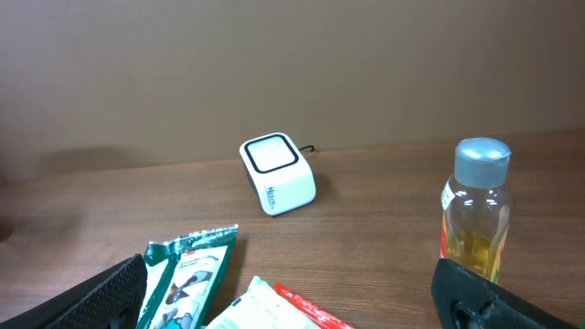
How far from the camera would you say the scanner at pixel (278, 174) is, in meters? Approx. 0.442 meters
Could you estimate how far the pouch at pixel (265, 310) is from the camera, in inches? Approx. 10.7 inches
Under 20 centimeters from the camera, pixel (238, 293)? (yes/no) No
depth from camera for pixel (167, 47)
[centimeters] Approx. 59.8 centimeters
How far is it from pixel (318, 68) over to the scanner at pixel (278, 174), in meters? Approx. 0.241 meters
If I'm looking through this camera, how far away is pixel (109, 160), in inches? Approx. 29.9 inches
